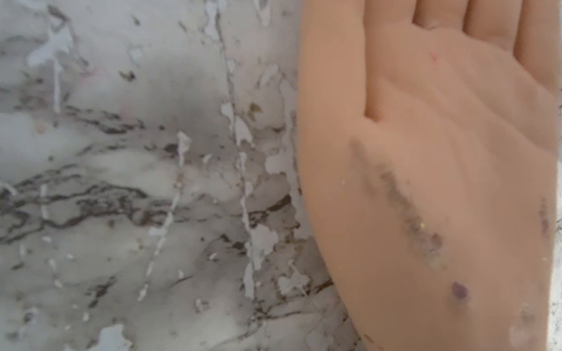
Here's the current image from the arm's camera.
Prompt: How far off is the spot at pixel 480,128 from whoever took this picture? Give it in centimeters. A rough figure will do.
Response: 11 cm

Prompt: How far is the spot at pixel 491,195 from me, looking through this camera? Give it in centimeters. A rough figure will do.
Response: 11 cm

Prompt: What's the distance from my viewpoint to the spot at pixel 266,39? Give it in centimeters. A rough figure will do.
Response: 12 cm

